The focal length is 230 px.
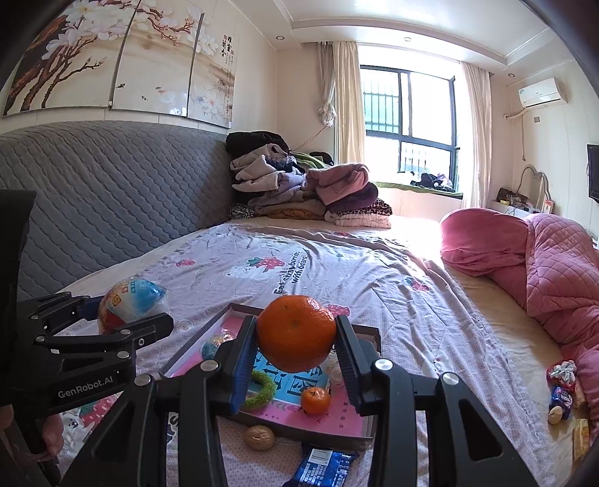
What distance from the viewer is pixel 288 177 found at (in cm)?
130.8

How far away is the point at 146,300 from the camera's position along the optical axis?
0.445 ft

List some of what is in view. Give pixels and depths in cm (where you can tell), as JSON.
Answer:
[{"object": "small ball", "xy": [212, 345]}, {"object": "pink quilt", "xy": [543, 270]}, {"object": "walnut", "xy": [259, 436], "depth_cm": 19.8}, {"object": "pink floor", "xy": [337, 422], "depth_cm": 23.7}, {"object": "blue snack packet", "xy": [322, 466]}, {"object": "green ring", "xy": [264, 392]}]

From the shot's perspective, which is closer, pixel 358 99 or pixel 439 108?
pixel 358 99

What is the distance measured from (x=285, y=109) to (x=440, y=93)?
2.47 metres

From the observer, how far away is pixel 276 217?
135.4cm

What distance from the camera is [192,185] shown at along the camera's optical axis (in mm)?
1080

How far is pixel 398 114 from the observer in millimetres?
2688

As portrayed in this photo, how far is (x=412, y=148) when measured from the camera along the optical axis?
2.82 m

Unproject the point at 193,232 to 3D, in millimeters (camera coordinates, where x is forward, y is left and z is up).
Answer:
(1063, 517, 148)

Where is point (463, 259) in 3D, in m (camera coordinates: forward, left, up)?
(0.659, -0.587, 0.008)

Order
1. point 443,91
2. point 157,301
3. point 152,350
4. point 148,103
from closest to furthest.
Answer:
1. point 157,301
2. point 152,350
3. point 148,103
4. point 443,91

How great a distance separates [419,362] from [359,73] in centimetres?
296.4

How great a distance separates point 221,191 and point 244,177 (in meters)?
0.17

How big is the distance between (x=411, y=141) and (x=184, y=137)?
3119mm

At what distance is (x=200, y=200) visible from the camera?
3.739ft

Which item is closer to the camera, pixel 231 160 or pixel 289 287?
pixel 289 287

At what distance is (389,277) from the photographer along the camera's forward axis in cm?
61.5
